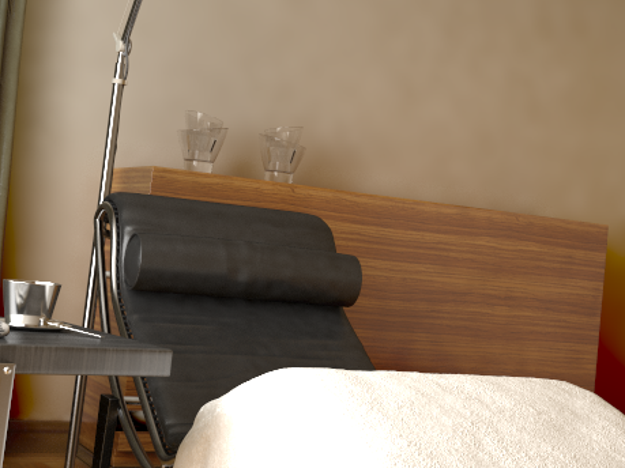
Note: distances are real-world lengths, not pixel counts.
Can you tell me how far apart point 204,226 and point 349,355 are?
1.56 ft

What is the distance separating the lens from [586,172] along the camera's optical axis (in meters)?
4.72

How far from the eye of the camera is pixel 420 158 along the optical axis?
440 cm

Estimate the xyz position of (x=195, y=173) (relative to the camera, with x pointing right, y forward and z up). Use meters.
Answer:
(-0.34, 3.59, 0.18)

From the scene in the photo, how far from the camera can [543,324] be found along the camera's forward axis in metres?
4.12

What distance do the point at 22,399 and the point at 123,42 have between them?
1256 millimetres

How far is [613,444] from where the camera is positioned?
1900 mm

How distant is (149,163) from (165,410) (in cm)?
162

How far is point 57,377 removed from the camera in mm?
3892

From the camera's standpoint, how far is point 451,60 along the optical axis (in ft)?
14.6

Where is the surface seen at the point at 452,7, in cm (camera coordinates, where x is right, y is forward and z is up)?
(52, 444, 85)

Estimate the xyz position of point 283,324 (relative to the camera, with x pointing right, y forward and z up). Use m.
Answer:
(-0.07, 2.90, -0.21)

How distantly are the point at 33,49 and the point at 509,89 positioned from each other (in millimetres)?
1777

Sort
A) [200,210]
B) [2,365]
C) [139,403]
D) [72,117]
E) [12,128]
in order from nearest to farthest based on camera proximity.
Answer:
[2,365] < [139,403] < [200,210] < [12,128] < [72,117]

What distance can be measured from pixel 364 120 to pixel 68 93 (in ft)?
3.41

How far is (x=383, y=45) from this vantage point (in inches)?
170

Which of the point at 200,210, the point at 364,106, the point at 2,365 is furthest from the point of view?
the point at 364,106

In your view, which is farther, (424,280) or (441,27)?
(441,27)

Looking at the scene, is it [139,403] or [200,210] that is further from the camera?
[200,210]

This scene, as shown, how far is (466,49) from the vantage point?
4469 millimetres

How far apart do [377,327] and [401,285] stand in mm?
155

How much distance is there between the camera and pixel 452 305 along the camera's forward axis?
13.0 feet

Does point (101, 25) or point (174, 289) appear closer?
point (174, 289)
